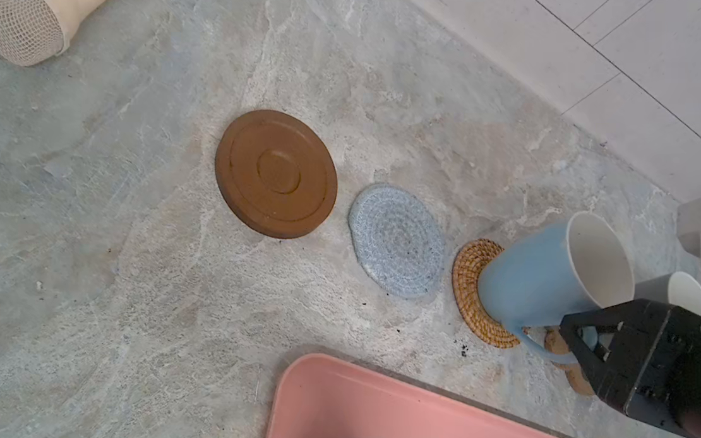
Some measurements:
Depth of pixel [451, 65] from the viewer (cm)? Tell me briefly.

The depth is 55.7 centimetres.

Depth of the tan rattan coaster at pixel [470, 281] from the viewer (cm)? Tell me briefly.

The depth is 43.2 centimetres.

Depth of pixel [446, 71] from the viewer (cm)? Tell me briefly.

The depth is 54.7 centimetres.

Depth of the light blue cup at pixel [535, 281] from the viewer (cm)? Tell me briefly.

The depth is 37.3 centimetres.

